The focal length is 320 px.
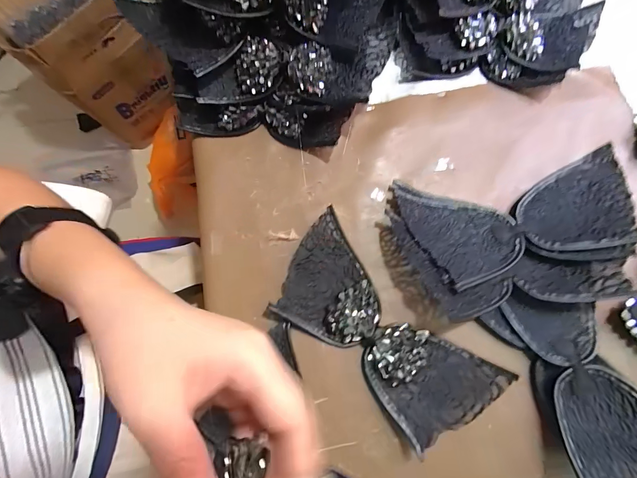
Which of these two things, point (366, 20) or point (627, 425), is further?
point (366, 20)

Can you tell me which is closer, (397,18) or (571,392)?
(571,392)

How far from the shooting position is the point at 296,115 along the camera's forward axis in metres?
0.32

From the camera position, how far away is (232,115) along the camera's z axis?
0.33m

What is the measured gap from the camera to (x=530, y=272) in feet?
0.95

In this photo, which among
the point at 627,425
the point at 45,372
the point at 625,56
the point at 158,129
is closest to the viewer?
the point at 627,425

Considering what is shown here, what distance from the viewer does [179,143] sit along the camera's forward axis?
1.02 metres

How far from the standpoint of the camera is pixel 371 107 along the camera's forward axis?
0.34m

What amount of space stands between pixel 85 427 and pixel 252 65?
386 mm

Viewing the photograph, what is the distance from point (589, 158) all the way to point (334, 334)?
0.957ft

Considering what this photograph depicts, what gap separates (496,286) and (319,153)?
8.09 inches

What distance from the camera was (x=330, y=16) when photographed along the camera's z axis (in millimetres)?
312

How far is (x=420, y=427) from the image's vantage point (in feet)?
0.82

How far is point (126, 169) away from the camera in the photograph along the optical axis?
3.572 ft

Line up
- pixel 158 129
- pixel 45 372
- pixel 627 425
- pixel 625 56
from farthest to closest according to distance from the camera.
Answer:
pixel 158 129 → pixel 625 56 → pixel 45 372 → pixel 627 425

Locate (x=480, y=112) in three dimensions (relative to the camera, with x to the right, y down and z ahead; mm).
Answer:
(169, -132, 334)

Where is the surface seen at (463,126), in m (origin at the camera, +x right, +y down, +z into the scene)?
(0.150, -0.117, 0.331)

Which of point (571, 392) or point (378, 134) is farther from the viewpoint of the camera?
point (378, 134)

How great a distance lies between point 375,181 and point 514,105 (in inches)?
6.84

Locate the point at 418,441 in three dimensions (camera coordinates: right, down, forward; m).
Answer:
(0.077, 0.155, 0.245)

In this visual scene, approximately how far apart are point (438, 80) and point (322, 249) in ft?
0.76

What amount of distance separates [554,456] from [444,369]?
108mm

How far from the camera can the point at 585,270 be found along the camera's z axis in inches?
10.97
